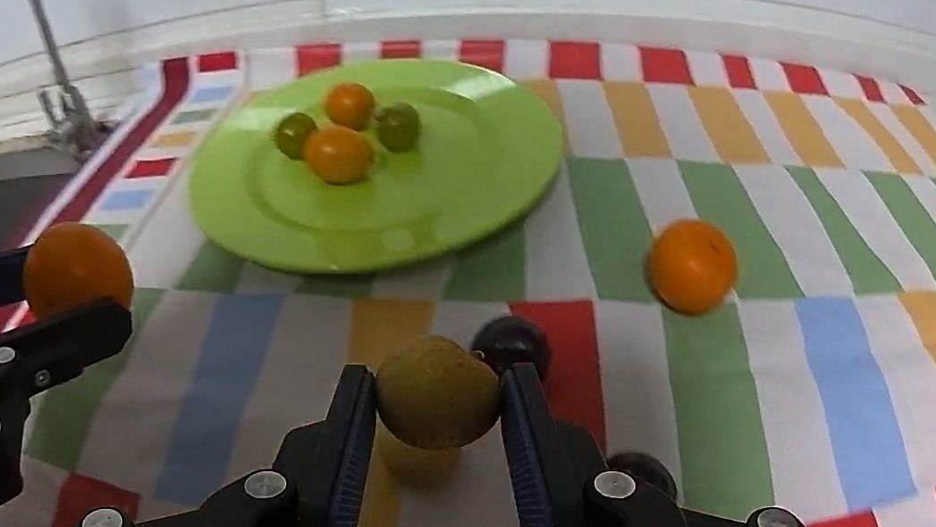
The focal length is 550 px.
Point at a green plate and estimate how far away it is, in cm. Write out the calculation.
Position in the image: (482, 163)
Edge pixels: (191, 204), (559, 125)
Apparent size = sqrt((559 - 191)**2 + (204 - 125)**2) = 376 px
Real size ~ 21.3 cm
Depth = focal length * real size / apparent size = 550 * 21.3 / 376 = 31.2 cm
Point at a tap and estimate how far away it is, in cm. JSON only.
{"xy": [73, 127], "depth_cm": 39.1}
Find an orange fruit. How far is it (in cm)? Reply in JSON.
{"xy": [691, 257], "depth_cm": 21.0}
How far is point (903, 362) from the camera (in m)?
0.183
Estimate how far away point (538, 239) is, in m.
0.269
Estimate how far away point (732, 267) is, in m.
0.210
